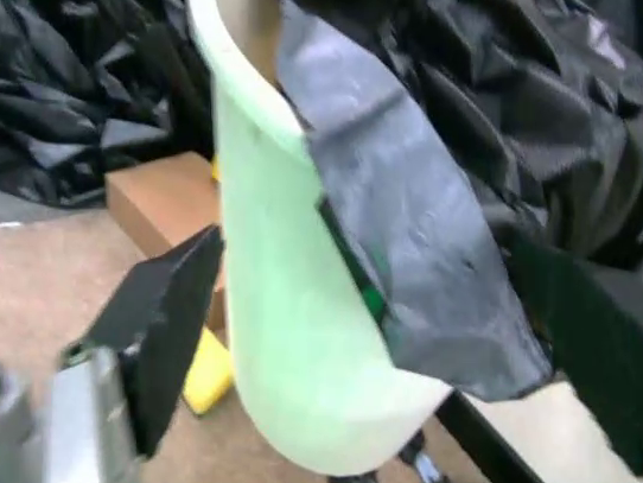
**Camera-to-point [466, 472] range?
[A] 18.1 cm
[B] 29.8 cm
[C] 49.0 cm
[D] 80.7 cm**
C

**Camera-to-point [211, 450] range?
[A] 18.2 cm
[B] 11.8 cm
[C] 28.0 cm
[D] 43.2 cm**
D

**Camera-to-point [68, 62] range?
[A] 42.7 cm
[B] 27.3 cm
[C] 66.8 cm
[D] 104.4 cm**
C

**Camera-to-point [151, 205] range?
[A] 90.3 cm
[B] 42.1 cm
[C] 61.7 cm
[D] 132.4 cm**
C

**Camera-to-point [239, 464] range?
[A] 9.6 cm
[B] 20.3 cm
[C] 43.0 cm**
C

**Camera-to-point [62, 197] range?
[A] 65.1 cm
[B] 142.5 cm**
A

